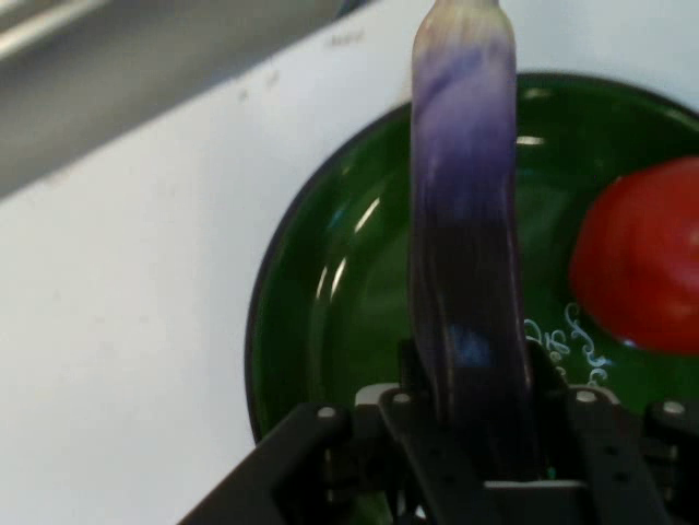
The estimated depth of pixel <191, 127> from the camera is 33 centimeters.
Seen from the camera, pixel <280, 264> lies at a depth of 28 centimeters.
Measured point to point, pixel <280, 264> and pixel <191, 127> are 10 centimeters apart.
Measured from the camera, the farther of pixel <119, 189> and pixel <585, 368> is pixel <119, 189>.
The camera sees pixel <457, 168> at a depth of 16 centimeters.
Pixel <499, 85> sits 16 centimeters from the camera.
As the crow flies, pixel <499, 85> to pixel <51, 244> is 25 centimeters.
